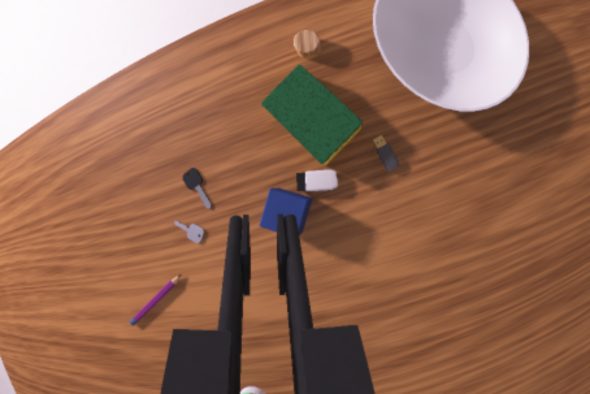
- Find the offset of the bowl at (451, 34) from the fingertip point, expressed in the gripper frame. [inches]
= 9.4 to the right, 2.8 up, 10.7 forward
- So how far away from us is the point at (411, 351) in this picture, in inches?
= 13.3
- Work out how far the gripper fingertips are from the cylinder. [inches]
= 12.0
